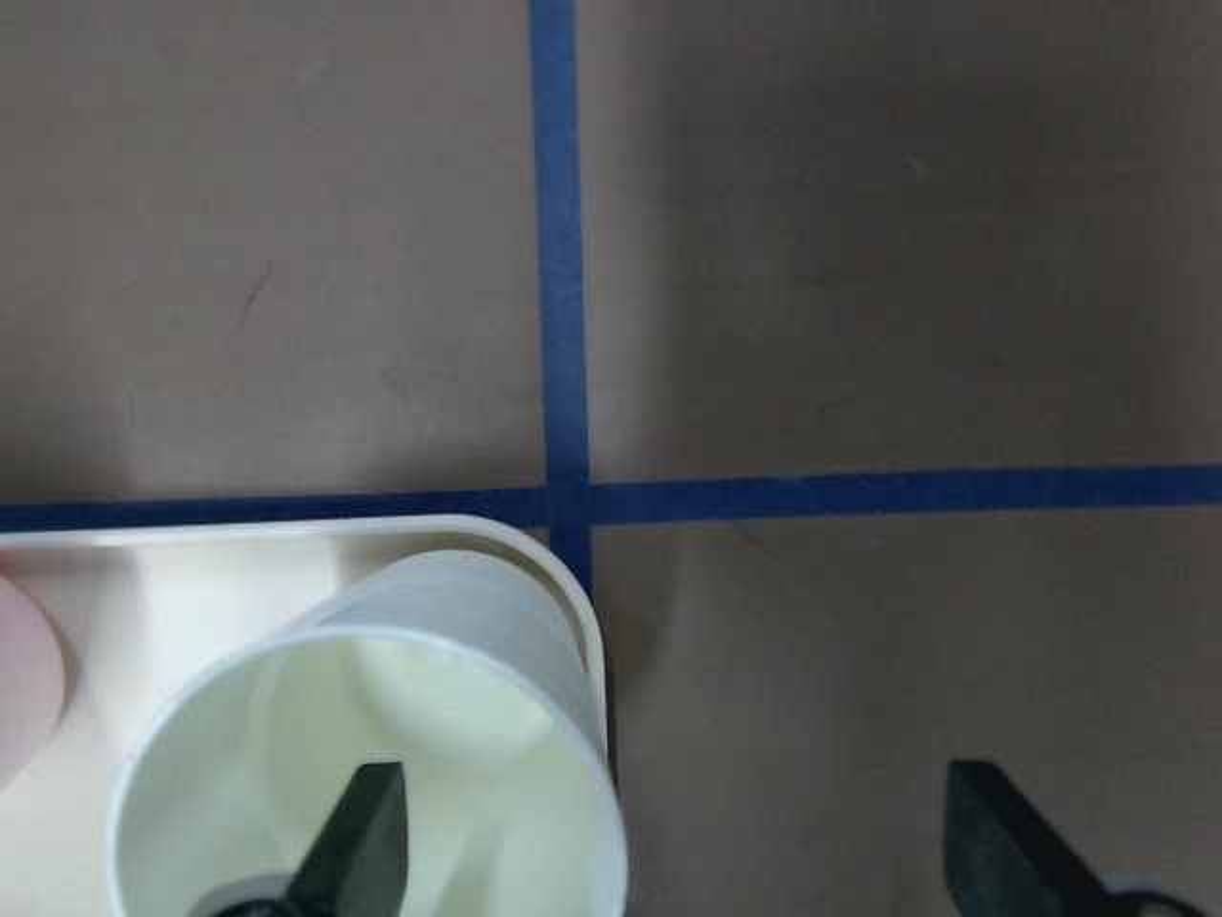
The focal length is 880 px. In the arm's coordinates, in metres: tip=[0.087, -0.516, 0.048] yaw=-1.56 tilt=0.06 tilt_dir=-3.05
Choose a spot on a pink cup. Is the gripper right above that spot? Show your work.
Pink cup: pixel (31, 660)
Where the gripper would land: (666, 663)
Gap right in the image ≈ -0.145 m
Gap up in the image ≈ 0.007 m
Image right, in the arm's axes = (cos(yaw), sin(yaw)) = (cos(-1.56), sin(-1.56)) = (0.011, -1.000)
Image up, in the arm's axes = (-sin(yaw), cos(yaw)) = (1.000, 0.011)
Move = gap right × image right + gap up × image up = -0.145 × (0.011, -1.000) + 0.007 × (1.000, 0.011) = (0.005, 0.145) m
Target = tip + move = (0.087, -0.516) + (0.005, 0.145) = (0.092, -0.371) m
Distance to move = √(0.005² + 0.145²) = 0.145 m
Lined up (within 0.02 m)? 0.145 ≥ 0.02, so no
